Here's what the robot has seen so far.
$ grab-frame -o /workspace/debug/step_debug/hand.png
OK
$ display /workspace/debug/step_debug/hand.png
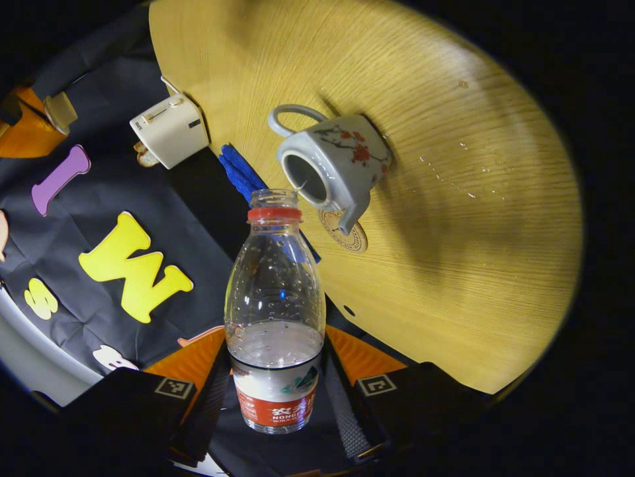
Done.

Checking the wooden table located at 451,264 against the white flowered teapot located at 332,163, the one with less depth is the white flowered teapot.
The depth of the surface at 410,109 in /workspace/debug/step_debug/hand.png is 91 millimeters.
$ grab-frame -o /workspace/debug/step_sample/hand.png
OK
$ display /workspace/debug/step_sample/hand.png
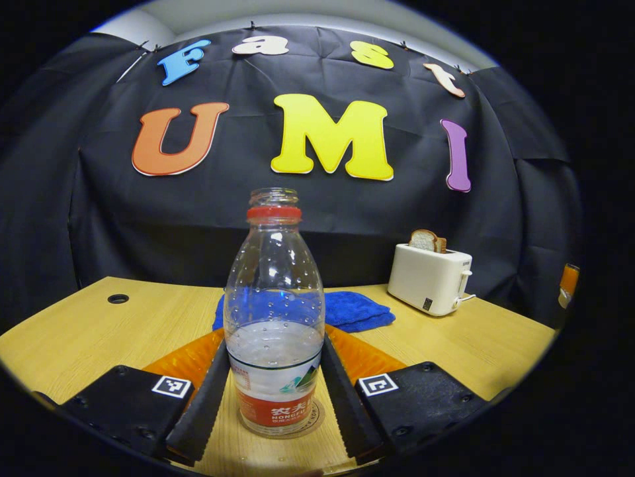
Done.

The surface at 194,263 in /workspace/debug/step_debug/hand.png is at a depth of 526 millimeters.
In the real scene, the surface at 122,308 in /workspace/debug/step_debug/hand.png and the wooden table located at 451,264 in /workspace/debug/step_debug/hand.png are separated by 827 millimeters, point to point.
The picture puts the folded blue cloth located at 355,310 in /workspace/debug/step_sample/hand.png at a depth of 360 millimeters.
